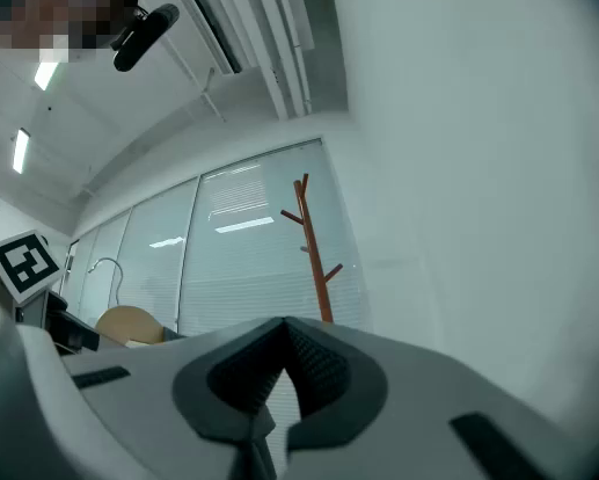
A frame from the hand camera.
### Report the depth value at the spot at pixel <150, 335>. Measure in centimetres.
~15.0 centimetres

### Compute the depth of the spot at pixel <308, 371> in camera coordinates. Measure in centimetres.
~8.0 centimetres

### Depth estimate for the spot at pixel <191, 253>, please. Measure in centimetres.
~90.0 centimetres

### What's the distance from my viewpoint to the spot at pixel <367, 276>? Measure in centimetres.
~72.9 centimetres

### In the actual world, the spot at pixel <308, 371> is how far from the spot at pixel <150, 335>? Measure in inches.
~7.7 inches

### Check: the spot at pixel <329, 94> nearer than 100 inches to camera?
yes

